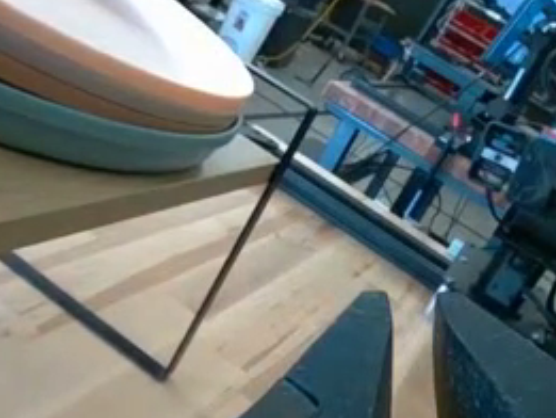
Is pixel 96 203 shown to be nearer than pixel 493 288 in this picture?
Yes

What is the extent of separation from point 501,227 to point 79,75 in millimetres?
624

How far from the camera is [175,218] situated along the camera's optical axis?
1.981 feet

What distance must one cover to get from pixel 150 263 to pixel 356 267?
26.2 cm

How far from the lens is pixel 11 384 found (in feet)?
1.144

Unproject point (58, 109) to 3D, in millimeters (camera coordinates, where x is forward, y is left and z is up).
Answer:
(211, 64, 29)

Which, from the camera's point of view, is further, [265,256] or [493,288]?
[493,288]

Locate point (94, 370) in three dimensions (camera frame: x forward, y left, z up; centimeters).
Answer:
(38.5, 9.7, -8.6)

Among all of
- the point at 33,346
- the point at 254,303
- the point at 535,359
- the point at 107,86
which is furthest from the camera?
the point at 254,303

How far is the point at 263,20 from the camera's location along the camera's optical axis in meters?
5.029

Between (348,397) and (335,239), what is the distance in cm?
68.2

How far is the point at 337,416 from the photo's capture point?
0.066m

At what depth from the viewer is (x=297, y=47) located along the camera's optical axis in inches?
206.43

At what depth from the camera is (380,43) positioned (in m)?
4.838

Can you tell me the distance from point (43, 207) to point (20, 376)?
0.185 metres

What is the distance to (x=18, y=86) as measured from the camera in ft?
0.673

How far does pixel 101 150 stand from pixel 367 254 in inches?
21.91

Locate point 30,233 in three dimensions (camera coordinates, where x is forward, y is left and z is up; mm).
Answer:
(201, 68, -7)

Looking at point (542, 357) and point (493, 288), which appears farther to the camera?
point (493, 288)

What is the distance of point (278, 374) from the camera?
0.464m

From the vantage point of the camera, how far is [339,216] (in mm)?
809

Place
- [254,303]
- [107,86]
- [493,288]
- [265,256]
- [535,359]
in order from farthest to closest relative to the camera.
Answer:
1. [493,288]
2. [265,256]
3. [254,303]
4. [107,86]
5. [535,359]

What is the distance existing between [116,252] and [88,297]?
0.068 m
